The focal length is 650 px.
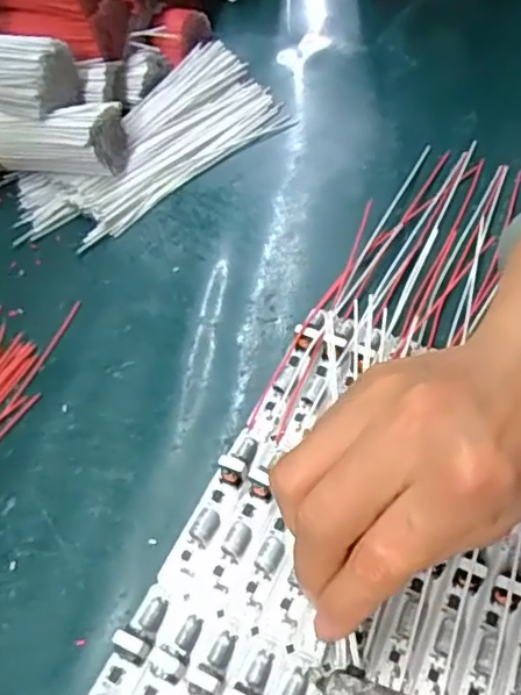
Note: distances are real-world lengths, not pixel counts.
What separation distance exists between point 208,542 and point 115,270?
161 millimetres

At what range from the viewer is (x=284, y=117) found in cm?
42.2

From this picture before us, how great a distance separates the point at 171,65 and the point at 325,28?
11.9 cm

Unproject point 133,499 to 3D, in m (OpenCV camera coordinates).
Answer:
(-0.054, 0.065, 0.289)

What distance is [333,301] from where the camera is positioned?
33.2 centimetres

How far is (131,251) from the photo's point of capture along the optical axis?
367 millimetres

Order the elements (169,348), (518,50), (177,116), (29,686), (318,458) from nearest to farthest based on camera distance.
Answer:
(318,458) → (29,686) → (169,348) → (177,116) → (518,50)

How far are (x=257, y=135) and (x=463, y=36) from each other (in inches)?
7.42

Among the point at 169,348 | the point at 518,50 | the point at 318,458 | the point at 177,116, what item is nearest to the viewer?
the point at 318,458

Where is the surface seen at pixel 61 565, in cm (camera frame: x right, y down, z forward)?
(-8.0, 8.8, 27.5)

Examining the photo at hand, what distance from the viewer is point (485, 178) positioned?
0.376 meters

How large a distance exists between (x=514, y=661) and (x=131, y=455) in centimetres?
17.7

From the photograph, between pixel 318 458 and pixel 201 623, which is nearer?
pixel 318 458

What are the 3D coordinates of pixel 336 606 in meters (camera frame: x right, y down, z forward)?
(0.026, 0.087, 0.220)

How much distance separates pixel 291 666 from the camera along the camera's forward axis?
0.244 metres

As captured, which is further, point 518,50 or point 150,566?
point 518,50

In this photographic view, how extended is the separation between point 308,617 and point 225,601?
0.109 ft

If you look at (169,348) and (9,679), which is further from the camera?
(169,348)

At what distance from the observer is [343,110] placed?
1.389 feet

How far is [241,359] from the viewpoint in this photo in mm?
407

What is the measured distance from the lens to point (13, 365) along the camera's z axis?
1.078ft

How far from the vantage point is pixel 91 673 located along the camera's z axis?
251 millimetres
